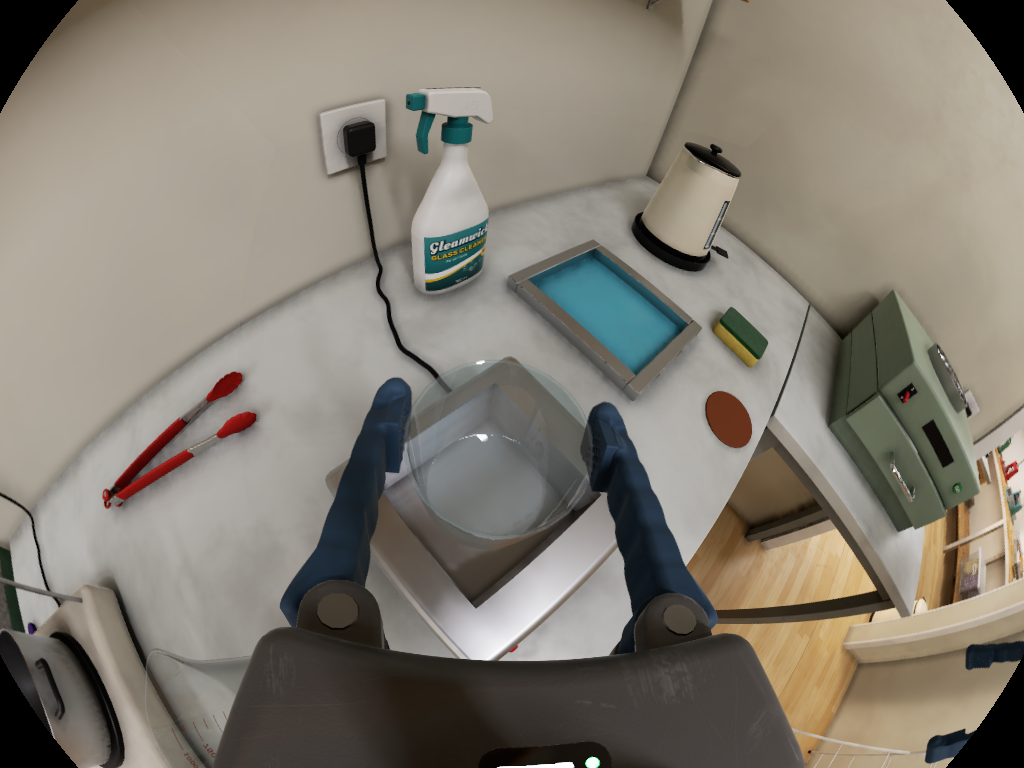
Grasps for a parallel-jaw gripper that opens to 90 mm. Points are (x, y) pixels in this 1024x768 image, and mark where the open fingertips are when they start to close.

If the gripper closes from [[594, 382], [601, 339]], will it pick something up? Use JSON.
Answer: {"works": true}

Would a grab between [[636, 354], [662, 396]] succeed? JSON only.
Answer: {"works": true}

